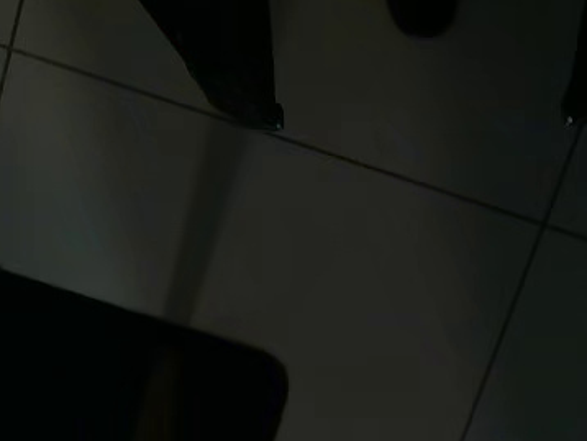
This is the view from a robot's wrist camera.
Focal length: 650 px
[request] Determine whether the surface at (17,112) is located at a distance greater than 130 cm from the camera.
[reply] No.
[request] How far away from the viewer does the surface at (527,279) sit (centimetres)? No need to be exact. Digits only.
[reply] 68
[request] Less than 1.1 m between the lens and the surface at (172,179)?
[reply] Yes.
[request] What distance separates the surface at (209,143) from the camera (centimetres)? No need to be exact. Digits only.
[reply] 69
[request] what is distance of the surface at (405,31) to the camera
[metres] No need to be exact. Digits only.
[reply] 0.64
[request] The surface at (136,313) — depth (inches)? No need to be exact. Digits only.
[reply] 30
